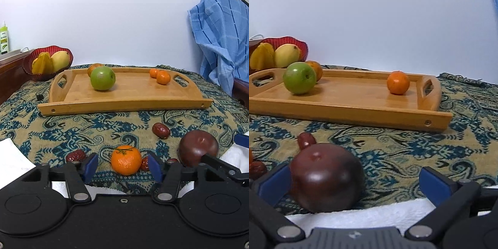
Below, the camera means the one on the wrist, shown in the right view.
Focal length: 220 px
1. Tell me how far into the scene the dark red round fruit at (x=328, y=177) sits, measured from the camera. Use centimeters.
15.9 cm
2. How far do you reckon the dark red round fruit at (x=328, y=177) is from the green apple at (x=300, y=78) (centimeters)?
25.6 cm
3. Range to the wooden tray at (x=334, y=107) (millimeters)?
292 mm
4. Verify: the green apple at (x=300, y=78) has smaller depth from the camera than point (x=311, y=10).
Yes
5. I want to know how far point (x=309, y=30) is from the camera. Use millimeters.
801 mm
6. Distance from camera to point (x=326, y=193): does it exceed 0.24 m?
No
